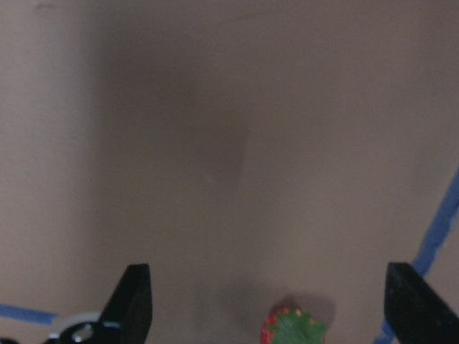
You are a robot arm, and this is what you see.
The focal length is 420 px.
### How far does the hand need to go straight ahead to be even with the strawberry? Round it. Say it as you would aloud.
Three centimetres

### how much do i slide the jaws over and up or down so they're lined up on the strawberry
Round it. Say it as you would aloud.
Right by one centimetre, down by five centimetres

